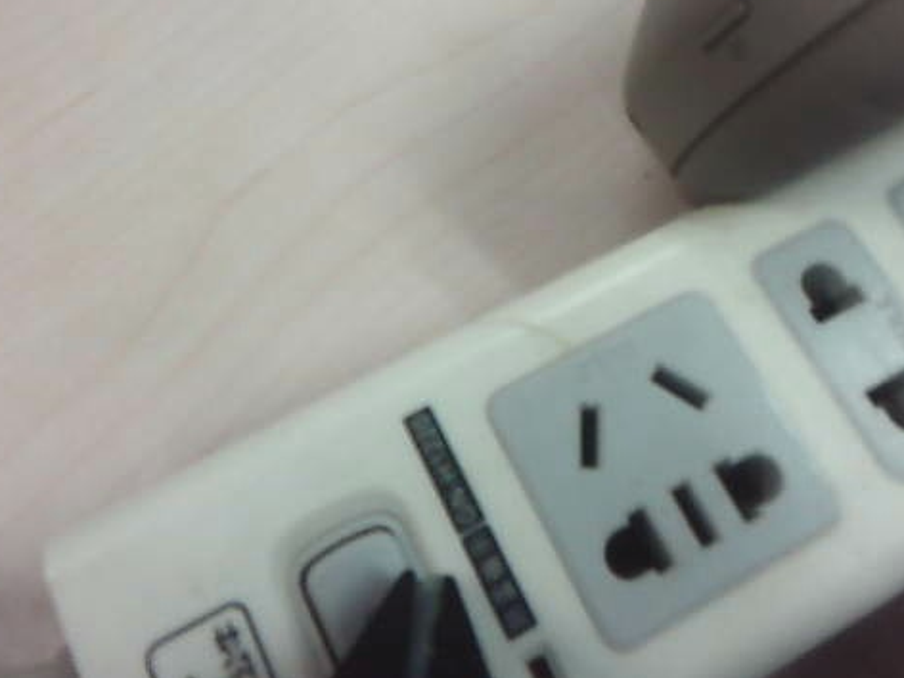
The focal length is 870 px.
**If your gaze crosses the photo side to side and lands on the button at pixel <351, 575> earlier than the off-white power strip, which edge is it heading toward, right or left?**
right

**If the arm must stay on the far side of the off-white power strip from the button at pixel <351, 575>, which side of the off-white power strip should it be on, left or right?**
right

